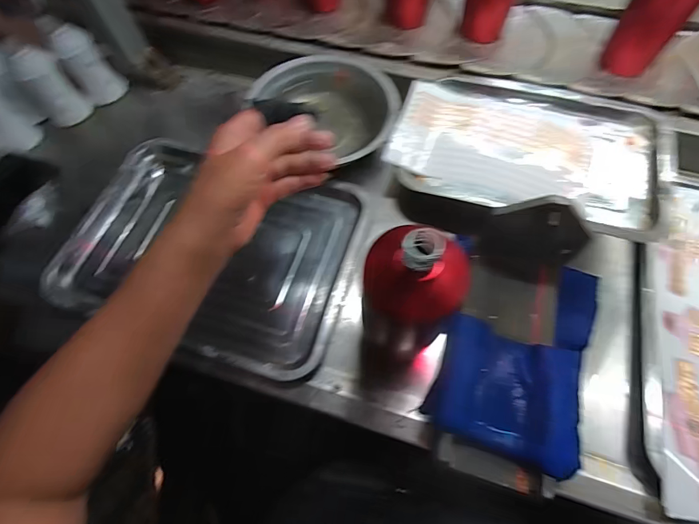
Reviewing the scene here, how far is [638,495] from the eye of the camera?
36.1 centimetres

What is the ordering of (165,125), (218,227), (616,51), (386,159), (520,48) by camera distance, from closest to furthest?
(218,227) → (386,159) → (616,51) → (520,48) → (165,125)

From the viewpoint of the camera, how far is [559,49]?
1.928 ft

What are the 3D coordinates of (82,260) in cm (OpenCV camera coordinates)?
(-33.1, -0.2, 47.3)

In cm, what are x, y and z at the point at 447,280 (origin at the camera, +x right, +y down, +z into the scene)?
(6.9, 1.3, 27.0)

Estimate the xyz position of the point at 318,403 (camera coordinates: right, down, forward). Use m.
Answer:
(-0.032, 0.148, 0.399)

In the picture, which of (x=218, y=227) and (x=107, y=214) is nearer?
(x=218, y=227)

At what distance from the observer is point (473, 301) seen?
441mm

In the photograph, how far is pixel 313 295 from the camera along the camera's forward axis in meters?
0.448

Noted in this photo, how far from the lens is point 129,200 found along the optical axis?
0.515 meters

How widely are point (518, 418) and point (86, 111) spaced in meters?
0.726

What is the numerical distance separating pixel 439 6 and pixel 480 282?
1.553 ft

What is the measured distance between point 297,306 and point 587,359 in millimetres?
347

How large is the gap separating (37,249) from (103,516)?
0.372m

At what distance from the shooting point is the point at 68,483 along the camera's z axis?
267 millimetres

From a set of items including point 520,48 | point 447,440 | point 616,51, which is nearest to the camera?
point 447,440

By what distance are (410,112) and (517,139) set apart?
140mm

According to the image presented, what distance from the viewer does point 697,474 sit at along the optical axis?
34.5 centimetres

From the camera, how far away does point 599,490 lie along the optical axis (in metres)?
0.372

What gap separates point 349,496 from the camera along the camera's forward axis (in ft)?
1.256

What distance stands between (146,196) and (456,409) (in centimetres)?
47.6

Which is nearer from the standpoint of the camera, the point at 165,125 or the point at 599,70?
the point at 599,70

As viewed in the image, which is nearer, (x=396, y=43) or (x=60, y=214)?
(x=60, y=214)
